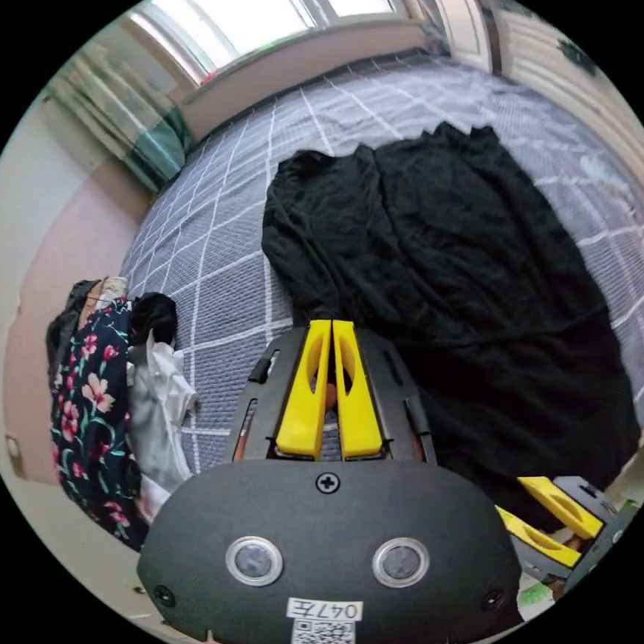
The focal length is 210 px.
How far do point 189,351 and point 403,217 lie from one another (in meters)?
0.453

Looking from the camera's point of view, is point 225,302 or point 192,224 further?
point 192,224

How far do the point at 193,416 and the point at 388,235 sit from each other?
43.7 cm

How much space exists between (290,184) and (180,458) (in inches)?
22.97

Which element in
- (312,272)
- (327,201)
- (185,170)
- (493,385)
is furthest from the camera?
(185,170)

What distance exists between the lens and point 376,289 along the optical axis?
253 mm

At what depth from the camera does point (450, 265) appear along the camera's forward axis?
23.0 centimetres

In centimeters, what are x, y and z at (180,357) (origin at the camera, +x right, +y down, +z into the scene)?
(-28.7, 7.0, 36.2)

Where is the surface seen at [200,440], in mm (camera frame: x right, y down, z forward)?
(-218, 209, 297)

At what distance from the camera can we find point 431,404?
201 millimetres

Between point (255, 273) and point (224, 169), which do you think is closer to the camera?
point (255, 273)

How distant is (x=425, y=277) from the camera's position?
0.225m

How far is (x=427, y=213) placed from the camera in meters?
0.262

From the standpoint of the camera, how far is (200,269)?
0.436 m

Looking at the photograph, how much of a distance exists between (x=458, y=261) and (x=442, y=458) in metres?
0.245

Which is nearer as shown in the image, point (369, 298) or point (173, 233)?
point (369, 298)

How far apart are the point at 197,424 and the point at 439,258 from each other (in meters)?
0.467

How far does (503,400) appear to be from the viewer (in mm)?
168

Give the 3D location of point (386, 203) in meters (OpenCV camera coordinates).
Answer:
(0.103, -0.193, 0.294)

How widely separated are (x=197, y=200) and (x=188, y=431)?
0.763 m

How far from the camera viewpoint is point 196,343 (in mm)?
366

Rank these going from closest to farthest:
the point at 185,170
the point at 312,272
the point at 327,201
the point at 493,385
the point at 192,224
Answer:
the point at 493,385, the point at 312,272, the point at 327,201, the point at 192,224, the point at 185,170

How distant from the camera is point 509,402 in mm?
165
